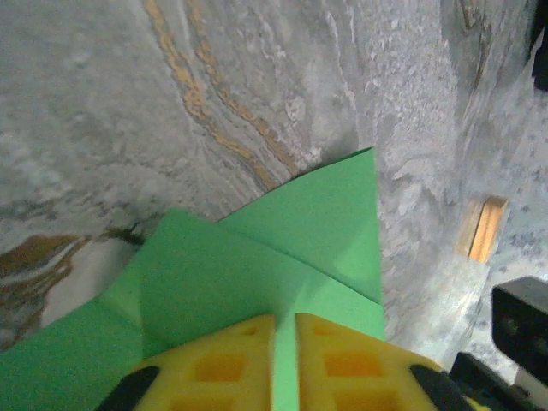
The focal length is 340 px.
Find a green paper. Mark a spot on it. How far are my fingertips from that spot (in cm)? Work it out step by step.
Where the fingertips would meet: at (282, 332), depth ≈ 9.3 cm
Green paper: at (317, 218), depth ≈ 9.5 cm
Forward = object depth - fingertip depth = 9.5 - 9.3 = 0.2 cm
Right of the fingertips ≈ 1.0 cm
Down from the fingertips ≈ -3.1 cm
Straight-line distance = √(forward² + right² + down²) = √(0.2² + 1.0² + (-3.1)²) = 3.3 cm
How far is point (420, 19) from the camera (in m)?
0.110
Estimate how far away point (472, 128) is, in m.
0.200
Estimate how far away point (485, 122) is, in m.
0.221
